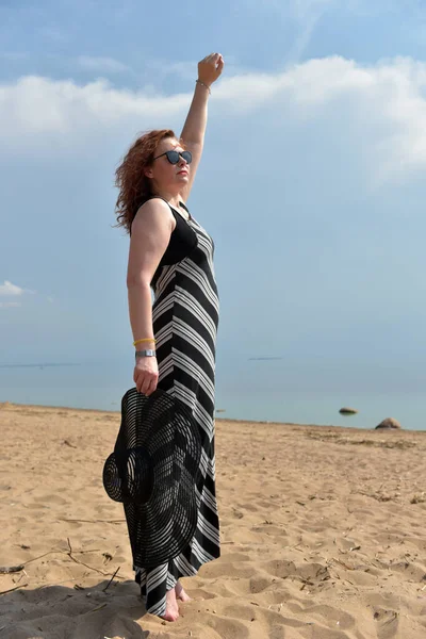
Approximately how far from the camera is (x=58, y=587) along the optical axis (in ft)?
9.80

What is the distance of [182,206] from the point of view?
9.51 feet

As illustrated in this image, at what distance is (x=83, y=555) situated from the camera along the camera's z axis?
354cm

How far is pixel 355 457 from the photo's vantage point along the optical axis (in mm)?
9211

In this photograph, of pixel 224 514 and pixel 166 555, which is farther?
pixel 224 514

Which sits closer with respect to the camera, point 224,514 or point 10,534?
point 10,534

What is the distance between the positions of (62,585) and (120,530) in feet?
3.69

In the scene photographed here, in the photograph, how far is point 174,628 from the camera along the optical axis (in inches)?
97.0

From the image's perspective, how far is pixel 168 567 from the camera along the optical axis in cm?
251

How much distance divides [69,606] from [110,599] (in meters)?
0.20

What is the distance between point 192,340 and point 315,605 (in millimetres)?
1431

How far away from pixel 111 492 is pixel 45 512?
8.04 feet

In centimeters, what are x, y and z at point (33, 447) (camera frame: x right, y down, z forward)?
(-259, 185, 822)

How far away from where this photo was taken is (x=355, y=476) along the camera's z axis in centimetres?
723

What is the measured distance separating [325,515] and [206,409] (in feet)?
9.06

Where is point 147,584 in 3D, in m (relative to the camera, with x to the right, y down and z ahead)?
(-0.29, 1.15, 2.48)

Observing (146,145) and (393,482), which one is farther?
(393,482)

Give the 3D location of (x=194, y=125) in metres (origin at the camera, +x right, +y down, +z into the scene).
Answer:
(-0.10, -1.09, 3.18)

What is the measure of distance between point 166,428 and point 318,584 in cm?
144

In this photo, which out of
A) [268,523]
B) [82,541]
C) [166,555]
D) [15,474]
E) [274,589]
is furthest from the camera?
[15,474]

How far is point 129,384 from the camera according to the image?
4703 centimetres

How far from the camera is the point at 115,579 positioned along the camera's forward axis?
315cm

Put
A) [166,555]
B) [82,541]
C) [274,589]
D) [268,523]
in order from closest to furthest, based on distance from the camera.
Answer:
[166,555]
[274,589]
[82,541]
[268,523]
